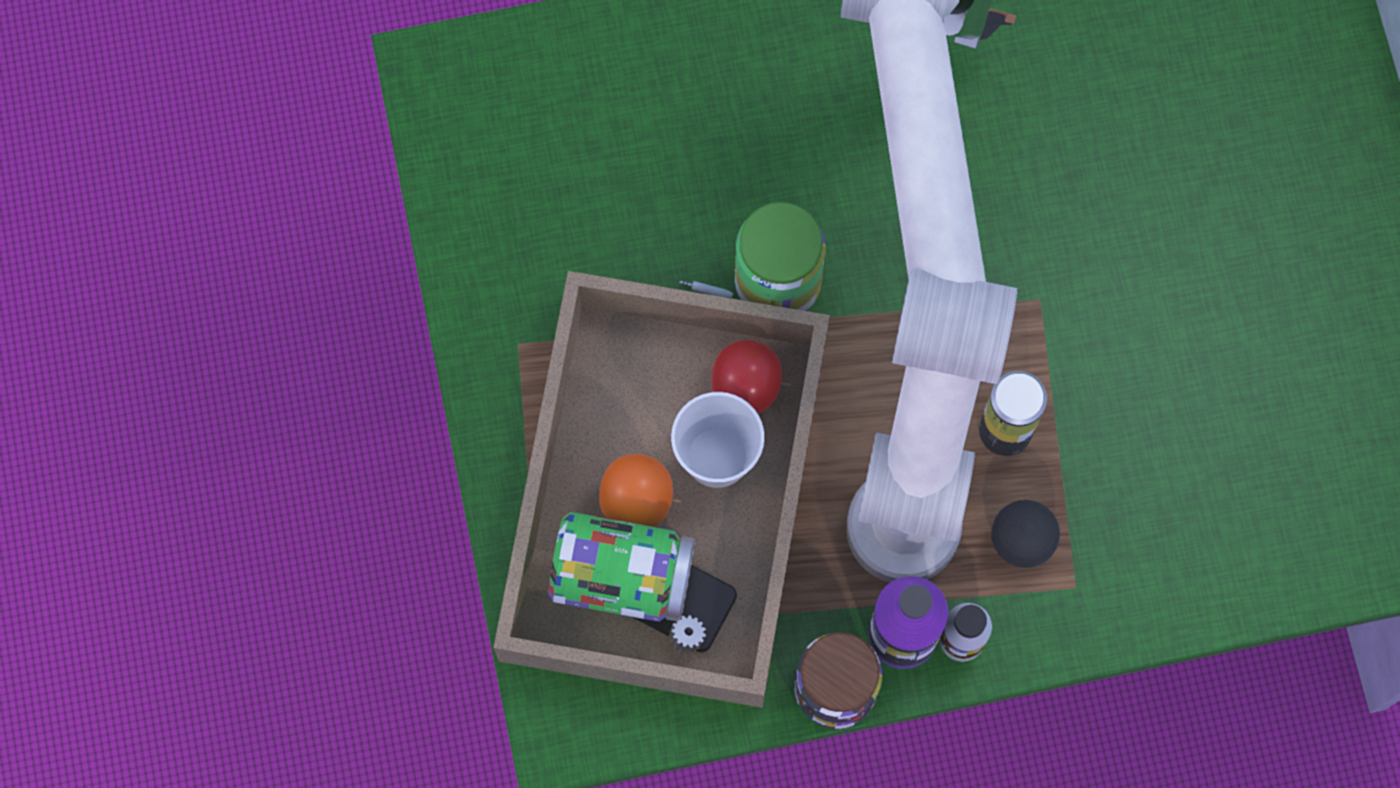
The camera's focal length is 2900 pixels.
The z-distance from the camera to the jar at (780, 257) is 2.8 metres.
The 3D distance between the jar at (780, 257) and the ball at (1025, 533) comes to 0.4 metres.
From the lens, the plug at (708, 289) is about 2.9 metres away.
